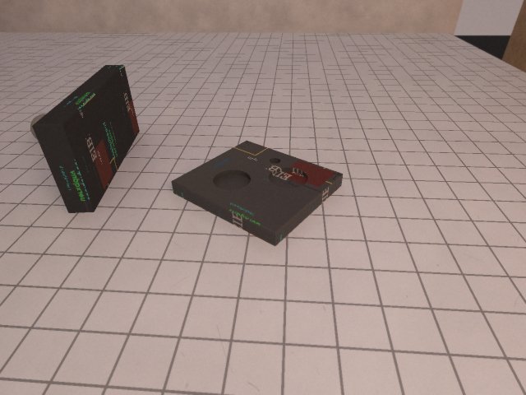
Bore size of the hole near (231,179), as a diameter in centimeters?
3cm
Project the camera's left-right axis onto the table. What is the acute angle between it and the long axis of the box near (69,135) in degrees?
87 degrees
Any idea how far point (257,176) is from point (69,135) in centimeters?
13cm
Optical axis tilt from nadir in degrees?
55 degrees
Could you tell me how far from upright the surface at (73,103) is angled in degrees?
90 degrees
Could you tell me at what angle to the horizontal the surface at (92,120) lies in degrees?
90 degrees
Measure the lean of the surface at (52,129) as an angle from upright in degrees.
2 degrees
